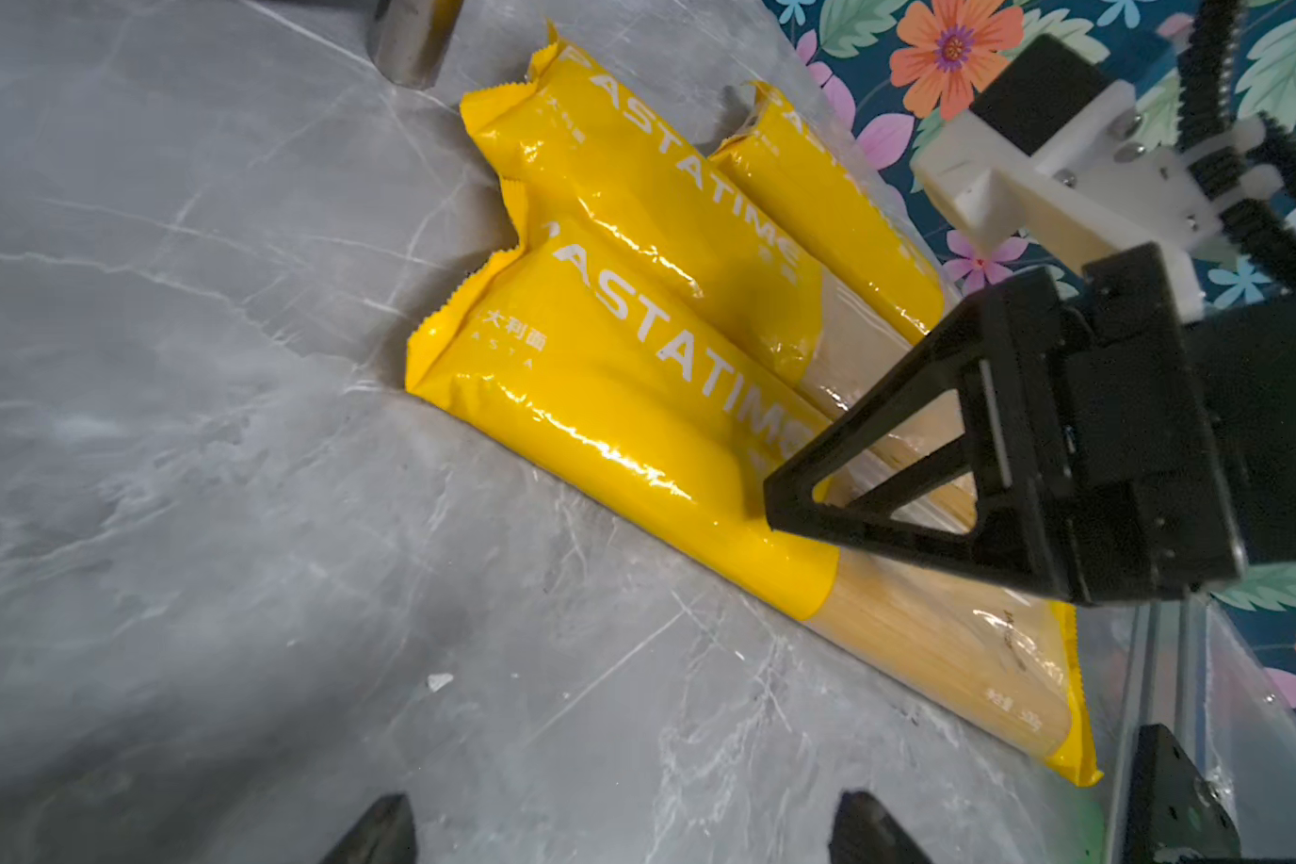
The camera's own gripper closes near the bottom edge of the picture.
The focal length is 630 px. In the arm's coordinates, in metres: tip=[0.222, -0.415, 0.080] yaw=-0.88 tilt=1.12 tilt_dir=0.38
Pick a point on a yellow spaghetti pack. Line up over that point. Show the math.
Yellow spaghetti pack: pixel (564, 350)
Going straight down, the gripper lands at: (465, 859)
Error right in the image ≈ 0.003 m
Error up in the image ≈ 0.122 m
Image right, in the arm's axes = (cos(yaw), sin(yaw)) = (cos(-0.88), sin(-0.88)) = (0.637, -0.771)
Image up, in the arm's axes = (-sin(yaw), cos(yaw)) = (0.771, 0.637)
Move = error right · image right + error up · image up = 0.003 · (0.637, -0.771) + 0.122 · (0.771, 0.637) = (0.096, 0.075) m
Goal = tip + move = (0.222, -0.415) + (0.096, 0.075) = (0.318, -0.340) m
Length of the move = √(0.096² + 0.075²) = 0.122 m
Lined up before moving (within 0.02 m)? 0.122 ≥ 0.02, so no
